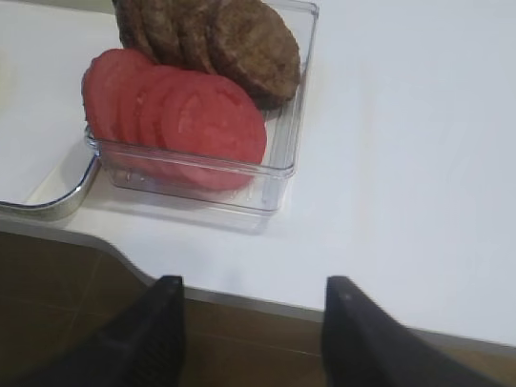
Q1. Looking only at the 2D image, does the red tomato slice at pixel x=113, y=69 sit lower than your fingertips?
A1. no

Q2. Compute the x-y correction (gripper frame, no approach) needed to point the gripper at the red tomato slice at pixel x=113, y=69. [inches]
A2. left 3.5 and up 1.8

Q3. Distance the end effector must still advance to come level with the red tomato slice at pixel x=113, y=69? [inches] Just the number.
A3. 8.2

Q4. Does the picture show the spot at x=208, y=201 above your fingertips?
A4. yes

